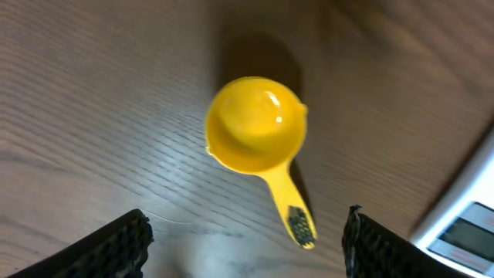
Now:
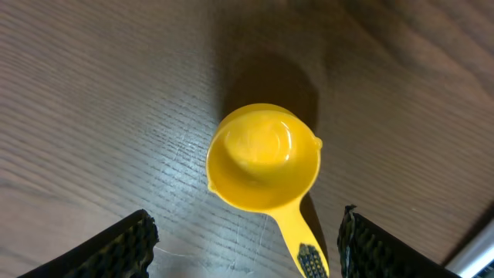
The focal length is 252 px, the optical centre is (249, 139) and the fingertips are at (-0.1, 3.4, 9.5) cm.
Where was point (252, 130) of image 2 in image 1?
[244, 102]
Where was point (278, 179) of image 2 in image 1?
[268, 146]
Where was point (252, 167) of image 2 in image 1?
[244, 136]
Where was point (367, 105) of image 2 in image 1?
[346, 80]
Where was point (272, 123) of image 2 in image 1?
[262, 95]
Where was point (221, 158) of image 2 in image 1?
[217, 126]
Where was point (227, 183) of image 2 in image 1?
[223, 149]
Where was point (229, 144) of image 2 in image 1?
[224, 114]
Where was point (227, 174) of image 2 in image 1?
[223, 141]
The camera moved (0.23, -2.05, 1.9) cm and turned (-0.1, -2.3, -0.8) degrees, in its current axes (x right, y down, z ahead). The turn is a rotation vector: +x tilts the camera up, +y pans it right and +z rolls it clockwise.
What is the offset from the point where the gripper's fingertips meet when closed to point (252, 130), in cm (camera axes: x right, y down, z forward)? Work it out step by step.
Same point in image 1: (244, 102)
Lens distortion: small
With the camera's turn undone = (244, 102) rotated by (0.1, 2.3, 0.8) degrees = (255, 102)
Parallax in y = 102 - 130 = -28 px
Pixels from centre = 102 - 139 = -37 px
Depth = (focal length * move down - pixels from centre * move ahead) / parallax = (252 * (-2.05) - (-37) * 1.9) / (-28) = (-516.6 - (-70.3)) / (-28) = -446.3 / (-28) = 15.9 cm
Right of the camera = (x - centre x) * depth / focal length = (252 - 249) * 15.9 / 252 = 0.2 cm
Down from the camera = (y - centre y) * depth / focal length = (130 - 139) * 15.9 / 252 = -0.6 cm
Offset = (right, down, depth) - fingertips = (0.2, -0.6, 15.9) - (-0.1, 3.4, 9.5) = (0.3, -4.0, 6.4) cm
If I closed now, would that point be between the fingertips? no
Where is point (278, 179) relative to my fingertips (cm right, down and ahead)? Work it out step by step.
Same point in image 1: (268, 146)
Lens distortion: small
With the camera's turn undone = (268, 146) rotated by (0.1, 2.3, 0.8) degrees = (278, 146)
Parallax in y = 146 - 179 = -33 px
Pixels from centre = 146 - 139 = 7 px
Depth = (focal length * move down - pixels from centre * move ahead) / parallax = (252 * (-2.05) - 7 * 1.9) / (-33) = (-516.6 - 13.3) / (-33) = -529.9 / (-33) = 16.1 cm
Right of the camera = (x - centre x) * depth / focal length = (278 - 249) * 16.1 / 252 = 1.9 cm
Down from the camera = (y - centre y) * depth / focal length = (179 - 139) * 16.1 / 252 = 2.6 cm
Offset = (right, down, depth) - fingertips = (1.9, 2.6, 16.1) - (-0.1, 3.4, 9.5) = (2.0, -0.8, 6.6) cm
If I closed now, would that point be between the fingertips? no
